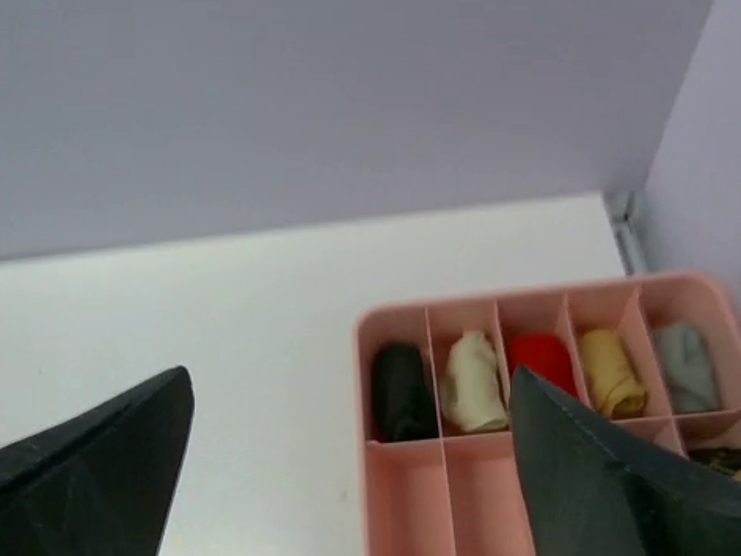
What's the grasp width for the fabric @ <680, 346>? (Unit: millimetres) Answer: About 38 millimetres.
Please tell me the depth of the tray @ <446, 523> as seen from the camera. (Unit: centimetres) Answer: It's 49.9 centimetres away.
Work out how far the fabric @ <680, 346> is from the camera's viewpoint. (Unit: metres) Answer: Around 0.505 metres.
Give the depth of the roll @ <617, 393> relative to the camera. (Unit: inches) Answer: Close to 19.4 inches.
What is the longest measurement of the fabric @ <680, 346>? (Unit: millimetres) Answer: Around 75 millimetres long.
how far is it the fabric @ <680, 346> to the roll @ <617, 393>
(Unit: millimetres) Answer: The distance is about 69 millimetres.
